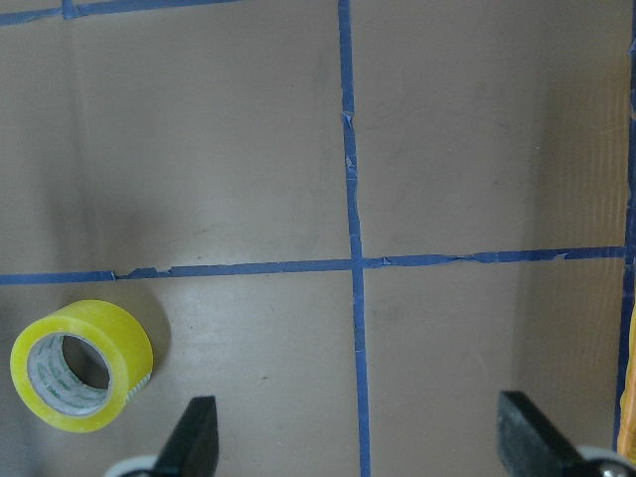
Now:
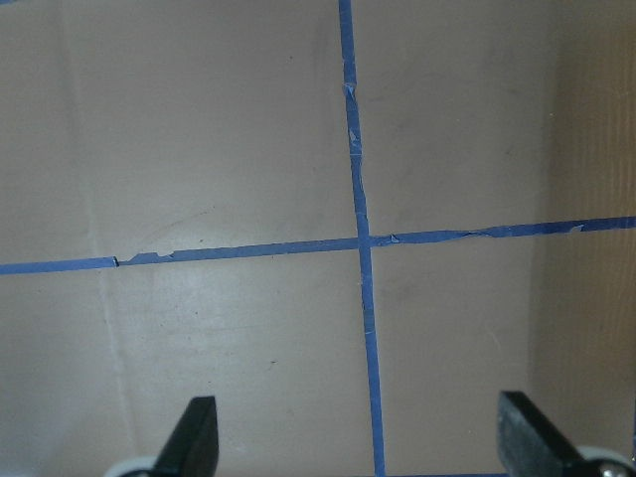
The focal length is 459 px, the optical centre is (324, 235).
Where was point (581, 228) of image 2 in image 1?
[565, 256]
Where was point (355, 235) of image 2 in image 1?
[348, 256]
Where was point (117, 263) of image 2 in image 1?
[116, 277]
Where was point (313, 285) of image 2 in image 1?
[306, 304]
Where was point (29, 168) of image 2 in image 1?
[32, 182]
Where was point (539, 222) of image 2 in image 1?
[524, 249]
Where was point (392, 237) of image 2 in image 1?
[384, 259]
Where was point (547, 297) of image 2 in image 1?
[531, 321]
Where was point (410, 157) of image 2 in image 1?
[404, 184]
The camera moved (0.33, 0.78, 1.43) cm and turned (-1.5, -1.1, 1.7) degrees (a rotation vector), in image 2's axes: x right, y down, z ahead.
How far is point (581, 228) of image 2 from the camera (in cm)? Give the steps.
In image 1: (565, 256)
Lens distortion: small
Without the rotation = (565, 256) rotated by (1.5, 1.1, -1.7) degrees = (577, 237)
Disparity in y = 237 - 228 = 9 px, too small to triangulate
Depth ~ 38.0 cm
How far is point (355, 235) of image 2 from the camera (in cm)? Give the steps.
In image 1: (348, 256)
Lens distortion: small
Without the rotation = (348, 256) rotated by (1.5, 1.1, -1.7) degrees = (357, 243)
Disparity in y = 243 - 235 = 8 px, too small to triangulate
Depth ~ 39.9 cm
